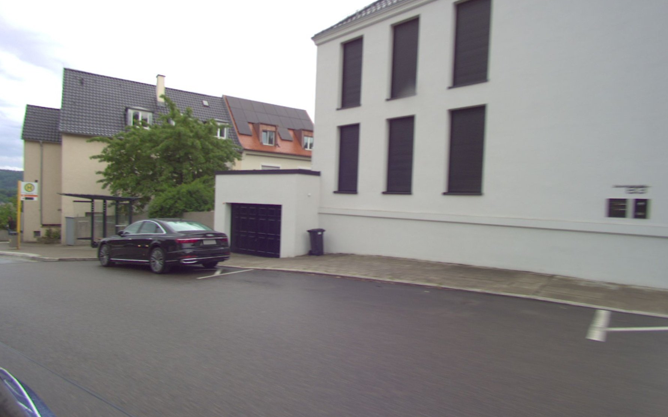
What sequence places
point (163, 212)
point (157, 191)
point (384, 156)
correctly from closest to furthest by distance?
point (384, 156) < point (163, 212) < point (157, 191)

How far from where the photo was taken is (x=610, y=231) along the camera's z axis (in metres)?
8.06

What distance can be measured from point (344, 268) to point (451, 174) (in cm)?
398

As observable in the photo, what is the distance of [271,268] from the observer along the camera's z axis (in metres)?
10.6

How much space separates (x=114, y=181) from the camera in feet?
65.1

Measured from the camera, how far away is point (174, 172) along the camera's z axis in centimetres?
2055

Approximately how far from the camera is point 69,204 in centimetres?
2272

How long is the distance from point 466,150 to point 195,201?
11847mm

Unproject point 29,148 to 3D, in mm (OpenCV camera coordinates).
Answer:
(-21129, -4047, 25463)

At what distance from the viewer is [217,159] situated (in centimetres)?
1978

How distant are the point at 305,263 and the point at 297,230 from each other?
7.30 ft

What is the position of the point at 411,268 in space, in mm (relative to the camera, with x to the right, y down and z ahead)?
(1966, 1503, 9594)

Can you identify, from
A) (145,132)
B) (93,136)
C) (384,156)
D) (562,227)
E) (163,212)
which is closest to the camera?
(562,227)

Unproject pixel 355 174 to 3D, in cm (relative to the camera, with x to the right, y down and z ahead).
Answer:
(74, -115, 1300)

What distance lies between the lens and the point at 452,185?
34.8 ft

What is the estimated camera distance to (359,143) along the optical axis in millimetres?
12908

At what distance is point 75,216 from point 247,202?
15.4 meters

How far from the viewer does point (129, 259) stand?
10754 millimetres

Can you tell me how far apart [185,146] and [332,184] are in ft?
30.7

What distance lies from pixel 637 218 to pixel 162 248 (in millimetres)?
11015

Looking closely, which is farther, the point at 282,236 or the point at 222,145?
the point at 222,145

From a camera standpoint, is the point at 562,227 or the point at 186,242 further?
the point at 186,242

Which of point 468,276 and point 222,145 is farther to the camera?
point 222,145
